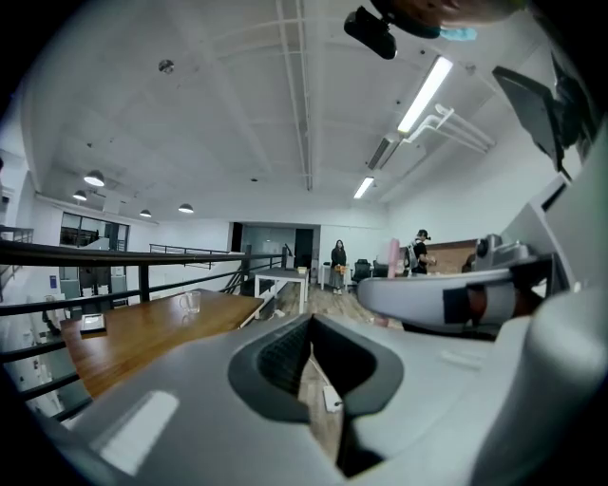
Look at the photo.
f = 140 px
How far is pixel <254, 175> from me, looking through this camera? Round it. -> The camera is 419 centimeters from pixel <254, 175>.
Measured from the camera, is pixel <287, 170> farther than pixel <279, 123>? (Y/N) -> Y.
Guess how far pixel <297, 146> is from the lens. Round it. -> I'd say 297 centimeters.
